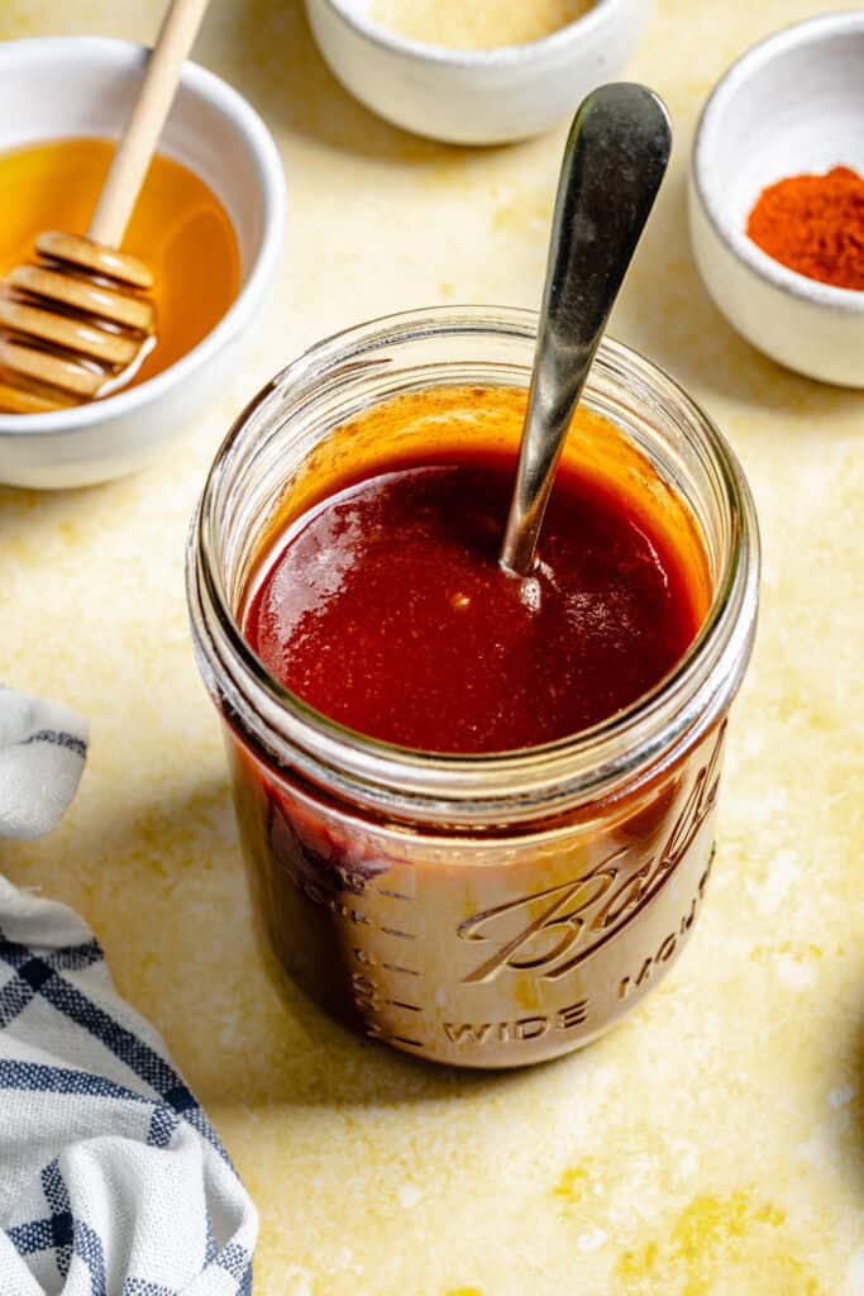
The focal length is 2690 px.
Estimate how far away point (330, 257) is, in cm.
57.3
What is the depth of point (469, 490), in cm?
45.6
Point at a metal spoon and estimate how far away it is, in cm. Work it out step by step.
Pixel: (583, 280)
Opposite edges: (514, 572), (634, 86)
Apparent span = sqrt((634 - 514)^2 + (572 - 86)^2) = 501 px
Physical span ≈ 7.2 cm
Depth = focal length * physical span / apparent span = 2690 * 7.2 / 501 = 38.7 cm
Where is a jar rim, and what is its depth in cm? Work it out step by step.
Pixel: (497, 768)
Opposite edges: (191, 601), (750, 644)
Apparent span = sqrt((750 - 191)^2 + (644 - 601)^2) = 561 px
Physical span ≈ 8.5 cm
Depth = focal length * physical span / apparent span = 2690 * 8.5 / 561 = 40.8 cm
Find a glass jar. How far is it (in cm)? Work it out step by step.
Pixel: (473, 835)
Opposite edges: (432, 313), (504, 1065)
Apparent span = sqrt((504 - 432)^2 + (1065 - 313)^2) = 755 px
Physical span ≈ 12.1 cm
Depth = focal length * physical span / apparent span = 2690 * 12.1 / 755 = 43.1 cm
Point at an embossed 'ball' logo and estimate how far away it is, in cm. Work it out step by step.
Pixel: (587, 900)
Opposite edges: (463, 982), (716, 794)
Apparent span = sqrt((716 - 463)^2 + (982 - 794)^2) = 315 px
Physical span ≈ 5.1 cm
Depth = focal length * physical span / apparent span = 2690 * 5.1 / 315 = 43.6 cm
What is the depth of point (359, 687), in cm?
42.7
